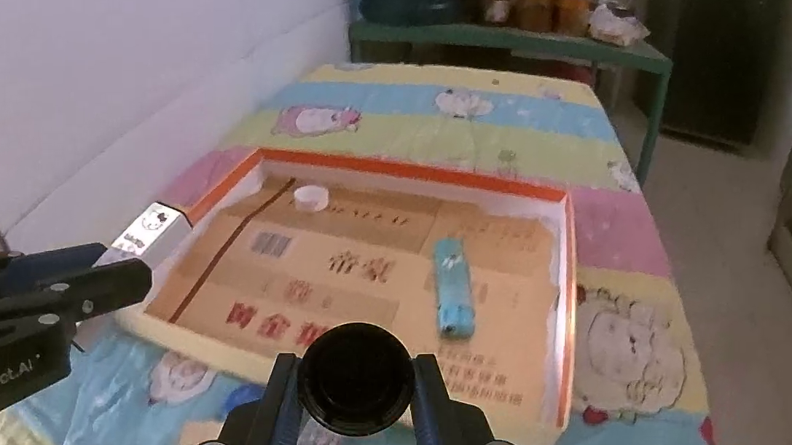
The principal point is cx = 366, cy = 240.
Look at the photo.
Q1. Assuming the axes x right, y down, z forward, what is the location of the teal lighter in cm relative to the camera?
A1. (6.2, 3.1, 28.9)

